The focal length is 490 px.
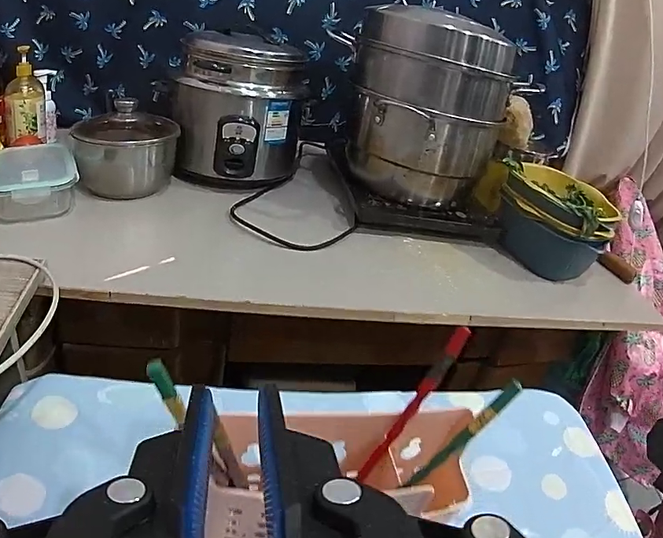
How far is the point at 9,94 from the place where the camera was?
72.5 cm

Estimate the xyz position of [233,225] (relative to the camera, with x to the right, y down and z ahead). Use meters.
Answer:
(-0.148, -0.067, 0.729)

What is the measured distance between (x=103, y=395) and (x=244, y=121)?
50.1 cm

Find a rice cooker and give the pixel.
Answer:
(237, 115)

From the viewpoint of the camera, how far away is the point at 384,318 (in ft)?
2.048

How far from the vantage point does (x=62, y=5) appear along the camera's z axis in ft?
2.703

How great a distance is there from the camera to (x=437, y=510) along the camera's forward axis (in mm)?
301

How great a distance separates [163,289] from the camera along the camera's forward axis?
559 millimetres

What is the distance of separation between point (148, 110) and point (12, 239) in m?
0.548

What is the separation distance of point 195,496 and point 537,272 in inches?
32.85

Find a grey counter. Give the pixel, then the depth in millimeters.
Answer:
(312, 265), 677 millimeters

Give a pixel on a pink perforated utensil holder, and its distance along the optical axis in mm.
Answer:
(391, 445), 325 mm

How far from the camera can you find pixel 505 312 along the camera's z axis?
2.245ft

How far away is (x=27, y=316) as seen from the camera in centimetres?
53.7

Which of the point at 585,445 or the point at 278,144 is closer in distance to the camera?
the point at 585,445

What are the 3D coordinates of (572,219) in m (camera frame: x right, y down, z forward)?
(0.397, -0.078, 0.716)

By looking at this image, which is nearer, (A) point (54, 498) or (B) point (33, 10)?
(A) point (54, 498)

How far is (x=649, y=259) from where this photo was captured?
3.074 ft

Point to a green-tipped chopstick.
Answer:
(167, 382)

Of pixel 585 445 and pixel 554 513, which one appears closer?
pixel 554 513

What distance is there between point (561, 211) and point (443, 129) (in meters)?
0.234
